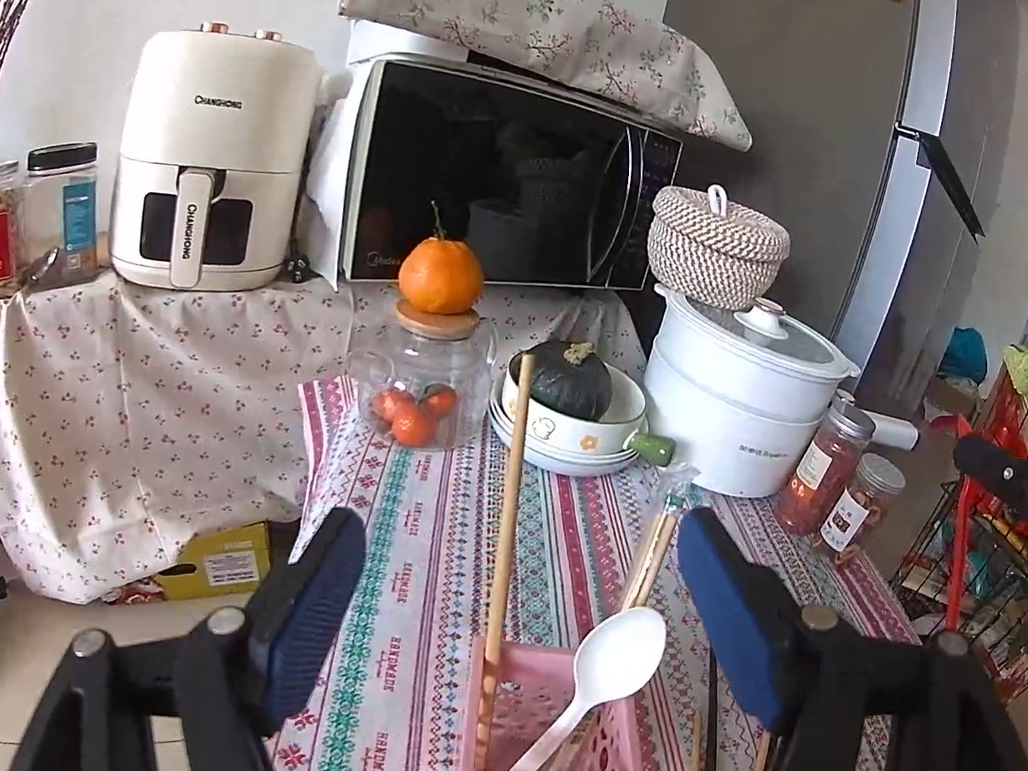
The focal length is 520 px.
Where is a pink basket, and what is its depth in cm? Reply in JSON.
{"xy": [534, 690], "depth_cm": 22.9}
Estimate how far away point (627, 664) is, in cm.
19.7
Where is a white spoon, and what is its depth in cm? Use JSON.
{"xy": [618, 656], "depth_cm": 19.8}
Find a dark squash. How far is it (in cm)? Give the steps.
Pixel: (572, 380)
Edges: (570, 341), (570, 416)
Span in pixels = 416 - 341 = 75 px
Real span: about 7.5 cm
Depth = focal length * real span / span in pixels = 520 * 7.5 / 75 = 52.0 cm
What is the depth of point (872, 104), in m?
0.539
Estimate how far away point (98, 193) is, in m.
0.418
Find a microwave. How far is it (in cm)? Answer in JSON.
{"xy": [544, 176], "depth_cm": 58.9}
